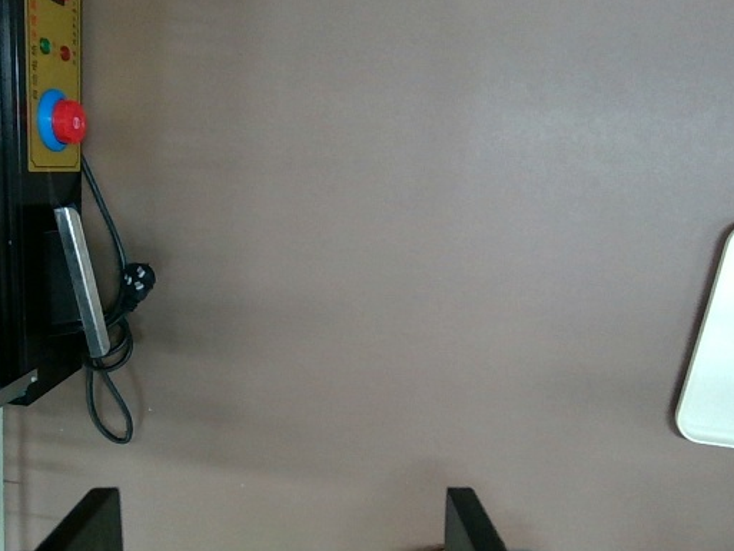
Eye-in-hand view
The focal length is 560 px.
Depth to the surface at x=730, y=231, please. roughly 59.3 centimetres
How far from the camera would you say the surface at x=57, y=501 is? roughly 67.5 centimetres
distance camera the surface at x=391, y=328 roughly 62.2 centimetres
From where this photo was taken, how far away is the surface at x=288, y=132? roughly 58.5 centimetres
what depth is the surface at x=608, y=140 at roughly 58.2 centimetres
